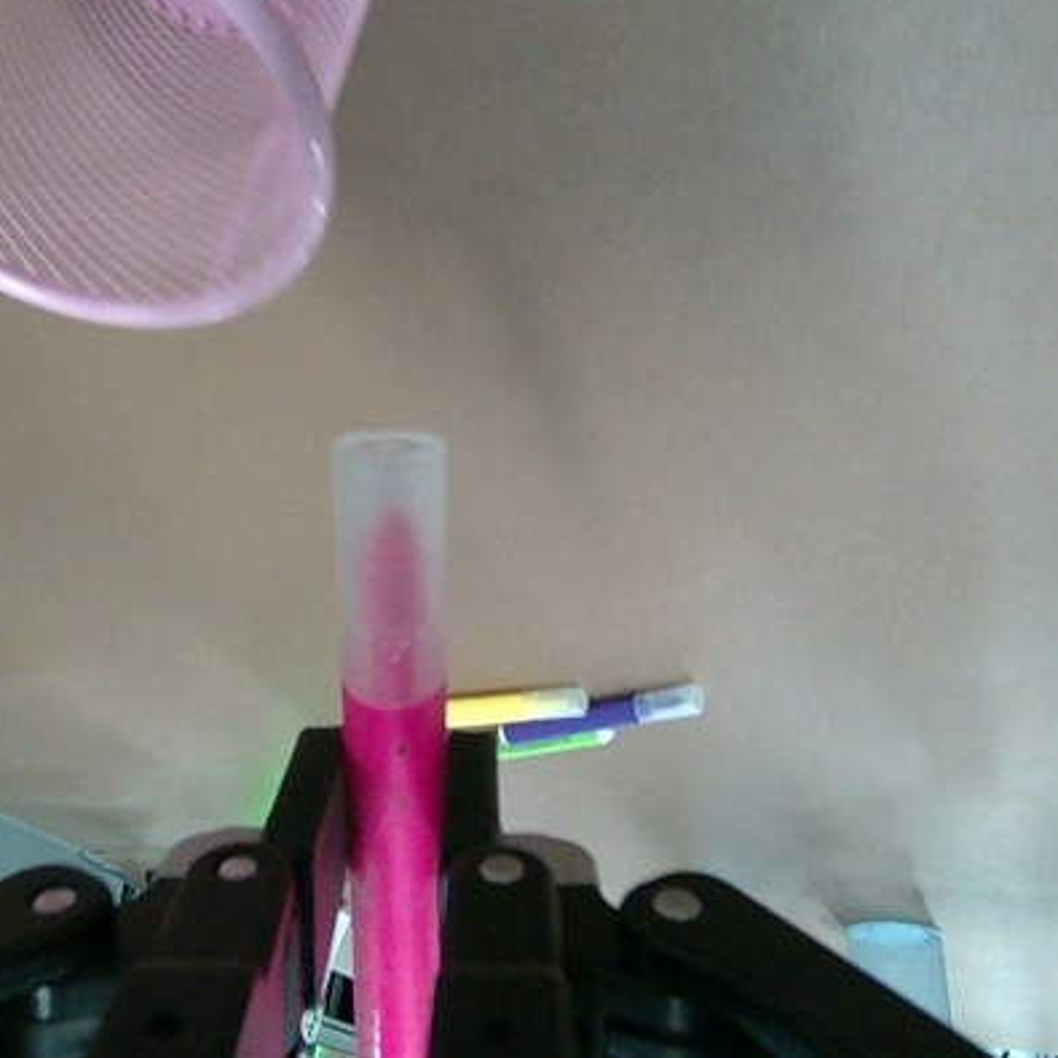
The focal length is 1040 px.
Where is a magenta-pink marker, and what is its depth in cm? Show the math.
Position in the image: (389, 472)
Endpoints: (347, 753), (446, 752)
Size in pixels = √((446 − 347)² + (753 − 752)²) = 99 px
Actual size ≈ 1.4 cm
Depth = focal length × actual size / size in pixels = 1040 × 1.4 / 99 = 14.7 cm
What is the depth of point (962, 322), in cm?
30.4
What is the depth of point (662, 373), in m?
0.34
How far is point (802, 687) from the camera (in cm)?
52.2
